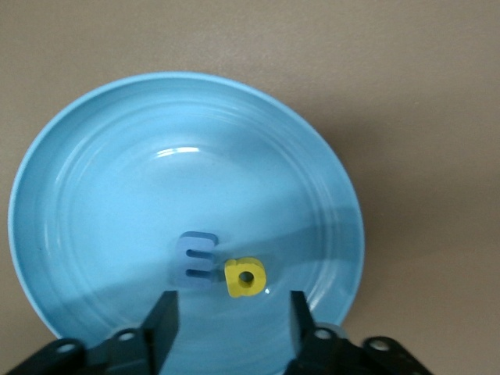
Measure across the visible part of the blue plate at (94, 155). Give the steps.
True size ≈ 19.2 cm
Edges: (8, 223), (362, 223)
Apparent size = 362 − 8 = 354 px
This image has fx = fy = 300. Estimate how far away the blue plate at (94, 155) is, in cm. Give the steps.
Depth = focal length × true size / apparent size = 300 × 19.2 / 354 = 16.3 cm
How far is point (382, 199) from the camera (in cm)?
18.5
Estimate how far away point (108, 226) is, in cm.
18.5
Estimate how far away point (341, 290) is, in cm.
17.8
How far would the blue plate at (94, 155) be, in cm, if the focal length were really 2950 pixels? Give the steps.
Depth = focal length × true size / apparent size = 2950 × 19.2 / 354 = 160.0 cm
